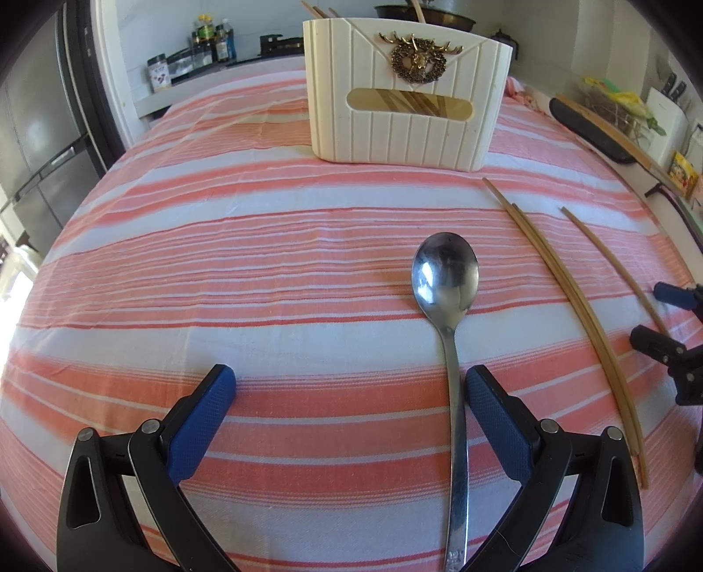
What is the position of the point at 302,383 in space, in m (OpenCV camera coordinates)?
(-0.019, 0.039, 0.108)

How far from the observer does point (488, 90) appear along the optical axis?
0.463 ft

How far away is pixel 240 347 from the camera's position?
4.58 inches

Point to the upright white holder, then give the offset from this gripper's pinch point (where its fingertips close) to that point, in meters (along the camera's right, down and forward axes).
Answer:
[406,94], offset (0.042, -0.177, 0.026)

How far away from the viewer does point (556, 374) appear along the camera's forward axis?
103 millimetres

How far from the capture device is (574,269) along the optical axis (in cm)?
14.4

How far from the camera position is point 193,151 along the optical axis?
24.1 centimetres

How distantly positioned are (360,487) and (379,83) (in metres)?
0.231

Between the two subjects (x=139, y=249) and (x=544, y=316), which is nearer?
(x=544, y=316)

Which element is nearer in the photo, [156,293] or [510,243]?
[156,293]

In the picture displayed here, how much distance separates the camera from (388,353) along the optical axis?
0.379 ft

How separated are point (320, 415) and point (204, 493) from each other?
0.063 metres

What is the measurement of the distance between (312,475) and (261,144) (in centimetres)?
27.4

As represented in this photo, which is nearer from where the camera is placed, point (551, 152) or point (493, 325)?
point (493, 325)

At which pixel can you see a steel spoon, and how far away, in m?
(446, 282), 0.118 m

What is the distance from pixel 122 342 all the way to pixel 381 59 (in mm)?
242

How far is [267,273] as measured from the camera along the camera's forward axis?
14.1 cm

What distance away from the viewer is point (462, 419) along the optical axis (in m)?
0.096

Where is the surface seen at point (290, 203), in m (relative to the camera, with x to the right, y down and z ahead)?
(-0.039, -0.059, 0.174)
